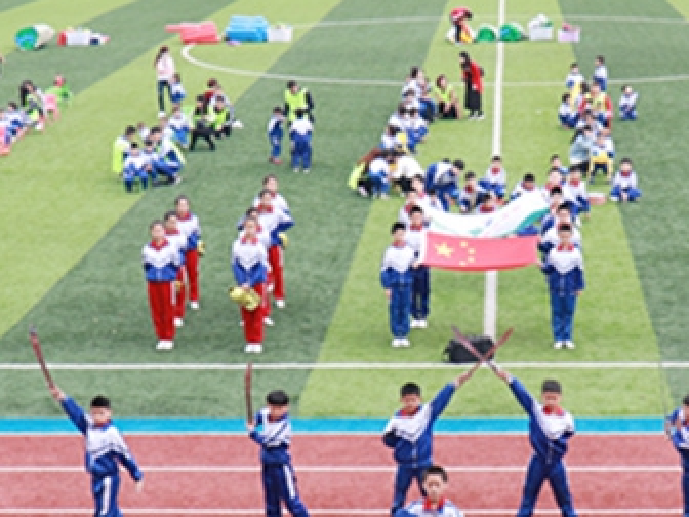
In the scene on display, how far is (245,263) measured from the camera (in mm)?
19374

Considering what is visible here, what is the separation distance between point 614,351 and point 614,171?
9.74m

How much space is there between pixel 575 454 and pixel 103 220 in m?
13.0

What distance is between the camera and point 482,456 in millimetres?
16272

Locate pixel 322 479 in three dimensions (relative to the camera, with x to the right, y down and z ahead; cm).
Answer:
(-24, 249, 1583)

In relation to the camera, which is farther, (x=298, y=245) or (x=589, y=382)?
(x=298, y=245)

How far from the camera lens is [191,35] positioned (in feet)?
151

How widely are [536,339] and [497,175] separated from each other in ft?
16.4

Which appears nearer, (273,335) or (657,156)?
(273,335)

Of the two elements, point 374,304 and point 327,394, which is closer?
point 327,394

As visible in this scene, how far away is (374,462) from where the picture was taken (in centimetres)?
1619

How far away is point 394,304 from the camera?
772 inches

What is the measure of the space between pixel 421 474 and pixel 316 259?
1019 centimetres

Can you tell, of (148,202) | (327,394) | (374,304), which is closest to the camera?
(327,394)

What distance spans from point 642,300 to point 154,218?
9.61 metres

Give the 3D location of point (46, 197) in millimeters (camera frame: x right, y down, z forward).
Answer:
(-5845, -1178, 28289)

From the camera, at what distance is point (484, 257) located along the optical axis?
20006mm

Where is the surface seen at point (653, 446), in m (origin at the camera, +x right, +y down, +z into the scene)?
(3.64, 2.22, 16.27)

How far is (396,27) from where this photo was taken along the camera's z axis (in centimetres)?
4801

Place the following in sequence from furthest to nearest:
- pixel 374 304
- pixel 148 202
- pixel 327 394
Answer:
pixel 148 202 → pixel 374 304 → pixel 327 394

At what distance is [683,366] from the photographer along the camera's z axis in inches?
731

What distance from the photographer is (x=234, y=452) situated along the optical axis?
16.6 metres

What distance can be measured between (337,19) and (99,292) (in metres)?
30.0
